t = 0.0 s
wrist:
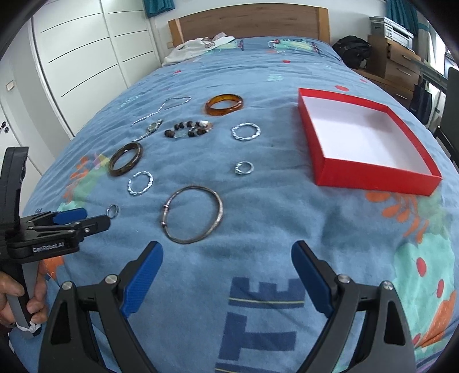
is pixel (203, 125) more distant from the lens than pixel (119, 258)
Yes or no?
Yes.
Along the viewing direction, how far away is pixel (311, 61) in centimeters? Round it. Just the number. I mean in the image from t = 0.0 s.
60
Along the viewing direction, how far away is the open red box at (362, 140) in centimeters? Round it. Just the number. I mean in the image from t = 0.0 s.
21
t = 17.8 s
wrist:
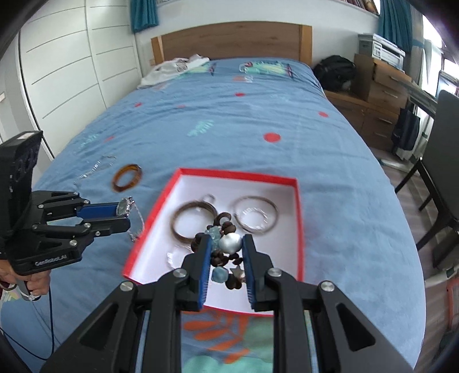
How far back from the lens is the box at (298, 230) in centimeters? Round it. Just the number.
21
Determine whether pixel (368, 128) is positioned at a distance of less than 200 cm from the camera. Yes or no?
Yes.
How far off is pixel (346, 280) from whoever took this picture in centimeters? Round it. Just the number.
17
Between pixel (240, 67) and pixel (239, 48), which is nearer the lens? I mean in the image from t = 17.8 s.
pixel (240, 67)
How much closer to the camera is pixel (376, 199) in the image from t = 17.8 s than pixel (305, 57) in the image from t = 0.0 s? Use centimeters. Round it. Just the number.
44
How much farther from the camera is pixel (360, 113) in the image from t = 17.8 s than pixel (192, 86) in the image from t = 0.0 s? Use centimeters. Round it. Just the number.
60
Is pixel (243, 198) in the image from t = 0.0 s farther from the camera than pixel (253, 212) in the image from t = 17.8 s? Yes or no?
No.
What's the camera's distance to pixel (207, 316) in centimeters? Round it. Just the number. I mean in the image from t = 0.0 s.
12
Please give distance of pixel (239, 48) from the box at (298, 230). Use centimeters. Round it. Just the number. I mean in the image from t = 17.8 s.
167
